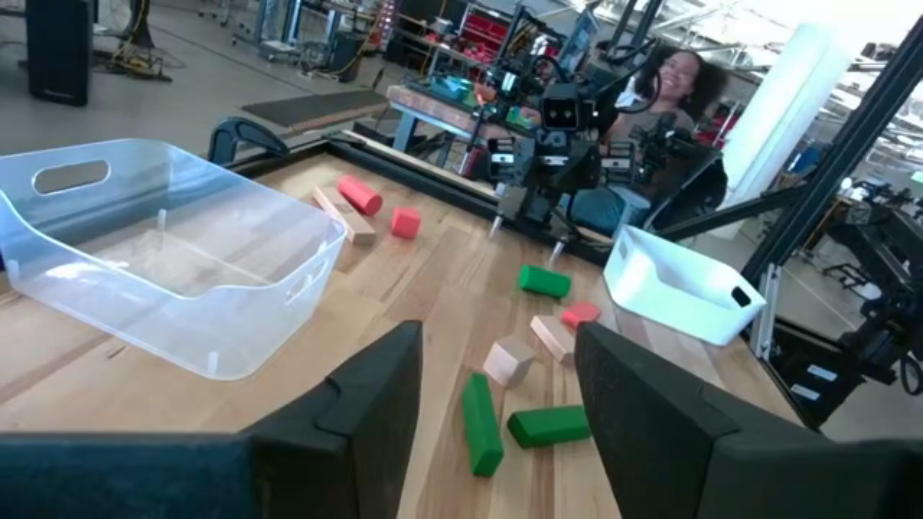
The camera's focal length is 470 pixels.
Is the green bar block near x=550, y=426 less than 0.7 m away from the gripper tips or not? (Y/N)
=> Y
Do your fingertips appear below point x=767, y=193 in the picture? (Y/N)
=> Y
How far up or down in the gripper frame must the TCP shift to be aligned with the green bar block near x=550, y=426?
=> 0.187 m down
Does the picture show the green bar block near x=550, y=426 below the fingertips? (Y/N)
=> Y
